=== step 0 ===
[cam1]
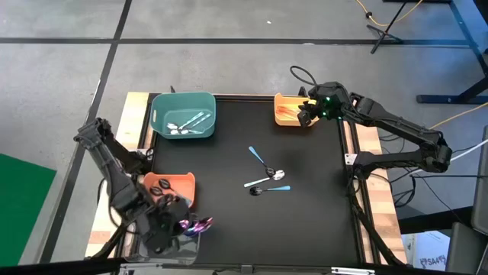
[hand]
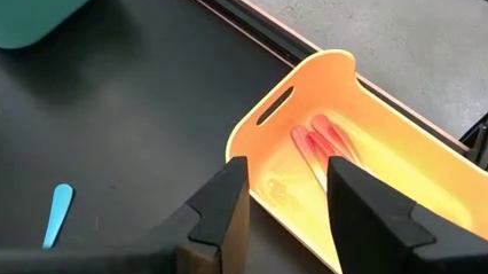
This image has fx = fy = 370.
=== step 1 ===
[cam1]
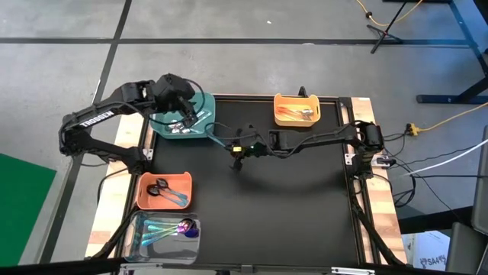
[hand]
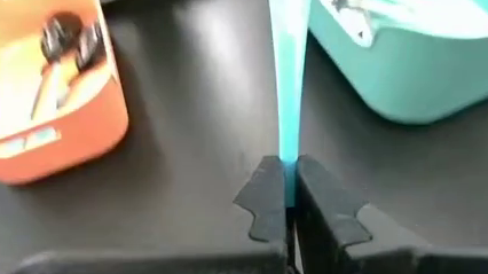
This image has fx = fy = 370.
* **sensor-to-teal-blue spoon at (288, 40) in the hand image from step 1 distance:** 98 mm.
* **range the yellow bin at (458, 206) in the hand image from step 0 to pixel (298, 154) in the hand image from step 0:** 141 mm.
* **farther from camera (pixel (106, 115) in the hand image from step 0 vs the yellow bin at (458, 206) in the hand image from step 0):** Pixel (106, 115) in the hand image from step 0.
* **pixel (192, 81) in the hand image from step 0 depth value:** 398 mm.
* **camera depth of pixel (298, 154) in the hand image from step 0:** 351 mm.
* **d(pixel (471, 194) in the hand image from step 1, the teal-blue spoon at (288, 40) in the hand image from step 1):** 238 mm.
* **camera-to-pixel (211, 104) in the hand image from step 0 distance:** 384 mm.
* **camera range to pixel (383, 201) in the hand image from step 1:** 273 mm.
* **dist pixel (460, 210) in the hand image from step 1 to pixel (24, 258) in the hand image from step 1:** 319 mm.
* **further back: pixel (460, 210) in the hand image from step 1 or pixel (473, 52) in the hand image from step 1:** Pixel (460, 210) in the hand image from step 1.
